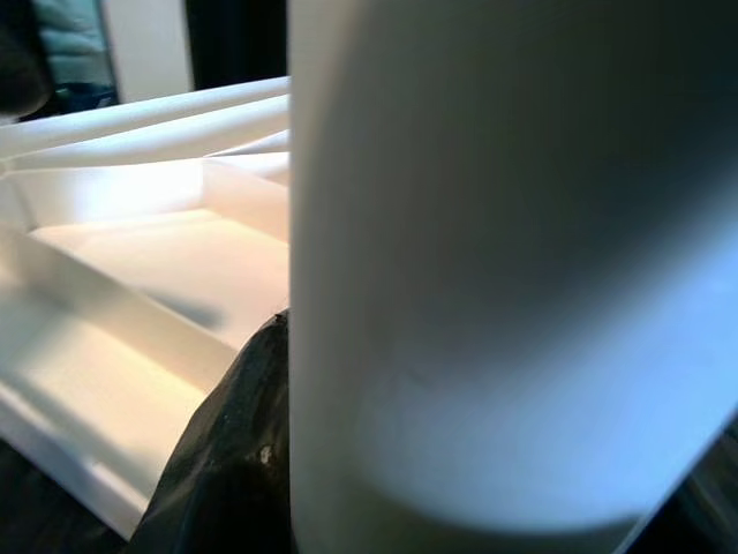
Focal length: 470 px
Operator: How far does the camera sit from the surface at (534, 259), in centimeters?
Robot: The depth of the surface at (534, 259) is 5 cm.
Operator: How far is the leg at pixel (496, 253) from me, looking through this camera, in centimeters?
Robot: Along the camera's viewing axis, the leg at pixel (496, 253) is 5 cm out.
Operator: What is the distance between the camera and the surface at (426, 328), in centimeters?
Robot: The image puts the surface at (426, 328) at a depth of 6 cm.
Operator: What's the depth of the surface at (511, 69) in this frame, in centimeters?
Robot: The estimated depth of the surface at (511, 69) from the camera is 5 cm.
